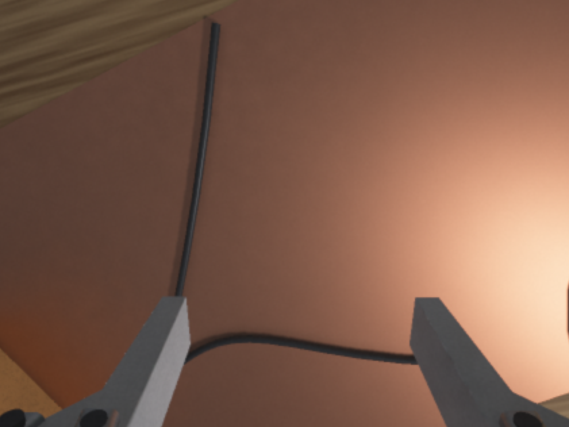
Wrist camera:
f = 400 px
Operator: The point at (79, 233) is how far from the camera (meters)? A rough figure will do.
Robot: Estimated at 0.31 m.
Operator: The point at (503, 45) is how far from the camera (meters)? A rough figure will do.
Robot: Estimated at 0.27 m.
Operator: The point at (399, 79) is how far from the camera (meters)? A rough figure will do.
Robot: Estimated at 0.28 m.
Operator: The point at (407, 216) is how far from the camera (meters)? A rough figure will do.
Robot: Estimated at 0.31 m.
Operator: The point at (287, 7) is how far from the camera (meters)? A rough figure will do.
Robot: Estimated at 0.26 m.
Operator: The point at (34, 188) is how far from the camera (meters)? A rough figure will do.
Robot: Estimated at 0.30 m.
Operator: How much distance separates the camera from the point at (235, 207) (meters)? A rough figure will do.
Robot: Around 0.31 m.
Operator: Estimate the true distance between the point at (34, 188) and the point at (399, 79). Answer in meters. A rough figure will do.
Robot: Roughly 0.28 m.
